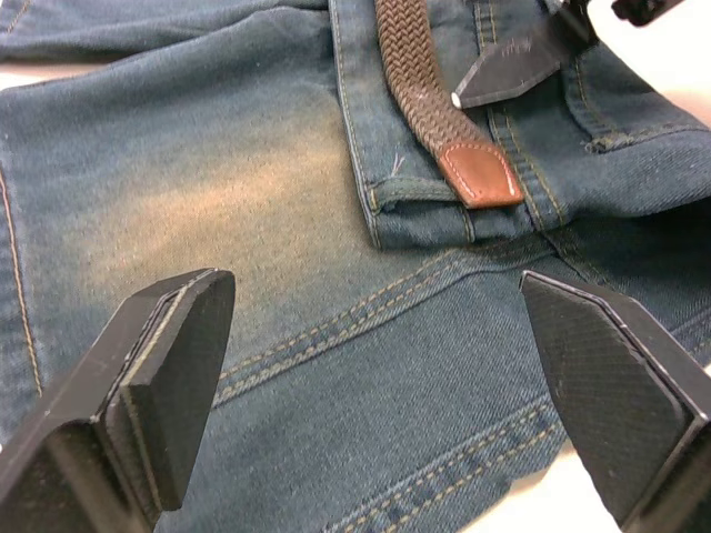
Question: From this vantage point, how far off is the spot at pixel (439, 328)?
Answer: 6.6 inches

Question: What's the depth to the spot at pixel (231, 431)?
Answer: 5.6 inches

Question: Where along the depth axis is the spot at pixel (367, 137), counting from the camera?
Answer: 7.8 inches

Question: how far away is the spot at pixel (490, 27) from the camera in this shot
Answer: 8.8 inches

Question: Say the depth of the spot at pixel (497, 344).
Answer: 6.3 inches

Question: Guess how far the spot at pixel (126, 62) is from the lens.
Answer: 8.3 inches

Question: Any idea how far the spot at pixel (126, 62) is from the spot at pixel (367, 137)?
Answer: 4.9 inches

